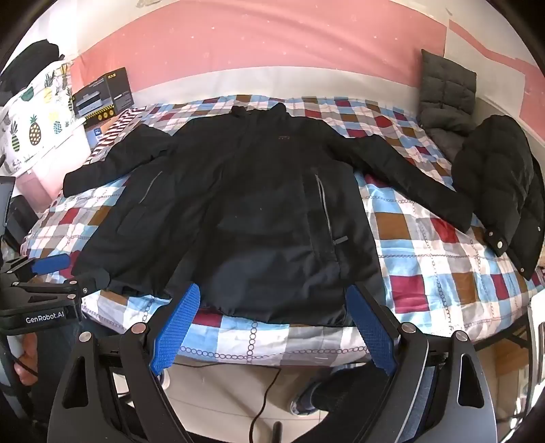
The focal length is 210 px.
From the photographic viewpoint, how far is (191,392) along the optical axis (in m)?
0.469

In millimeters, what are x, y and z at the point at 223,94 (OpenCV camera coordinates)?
(-231, -652, 843)

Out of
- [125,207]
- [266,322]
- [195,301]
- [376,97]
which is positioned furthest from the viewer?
[376,97]

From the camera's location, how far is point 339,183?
37.9cm

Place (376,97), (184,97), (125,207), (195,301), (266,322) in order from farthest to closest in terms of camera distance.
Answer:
(184,97)
(376,97)
(125,207)
(266,322)
(195,301)

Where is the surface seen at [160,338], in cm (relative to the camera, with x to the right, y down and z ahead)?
(-4.3, 4.3, 6.6)

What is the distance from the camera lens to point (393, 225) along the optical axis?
35.9cm

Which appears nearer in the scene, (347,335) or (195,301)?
(195,301)

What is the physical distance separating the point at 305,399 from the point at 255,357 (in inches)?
14.55

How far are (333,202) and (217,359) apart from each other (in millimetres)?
304

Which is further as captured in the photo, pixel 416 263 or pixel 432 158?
pixel 432 158

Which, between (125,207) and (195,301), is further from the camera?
(125,207)

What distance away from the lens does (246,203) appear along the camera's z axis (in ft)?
1.083

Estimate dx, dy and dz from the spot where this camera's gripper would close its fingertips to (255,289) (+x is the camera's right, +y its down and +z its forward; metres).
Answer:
(-0.020, 0.035, 0.112)

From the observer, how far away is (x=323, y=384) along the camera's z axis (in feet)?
1.278

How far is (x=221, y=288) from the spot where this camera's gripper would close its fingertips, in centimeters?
11.5

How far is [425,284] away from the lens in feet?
0.879

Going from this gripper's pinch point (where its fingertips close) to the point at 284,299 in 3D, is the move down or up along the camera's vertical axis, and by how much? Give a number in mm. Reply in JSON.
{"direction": "down", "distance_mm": 46}

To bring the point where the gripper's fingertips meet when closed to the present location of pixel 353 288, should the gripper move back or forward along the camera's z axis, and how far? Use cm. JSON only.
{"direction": "back", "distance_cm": 2.4}

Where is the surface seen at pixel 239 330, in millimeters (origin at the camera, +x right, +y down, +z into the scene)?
(-39, 124, 236)

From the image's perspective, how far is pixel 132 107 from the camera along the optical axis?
0.844 m

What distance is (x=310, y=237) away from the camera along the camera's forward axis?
1.008 feet

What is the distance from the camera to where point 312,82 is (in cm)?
77.3

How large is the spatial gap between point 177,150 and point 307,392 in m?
0.738

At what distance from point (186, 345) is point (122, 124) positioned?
101.5 cm

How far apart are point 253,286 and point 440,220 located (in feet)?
1.423

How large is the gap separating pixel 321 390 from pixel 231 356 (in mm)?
308
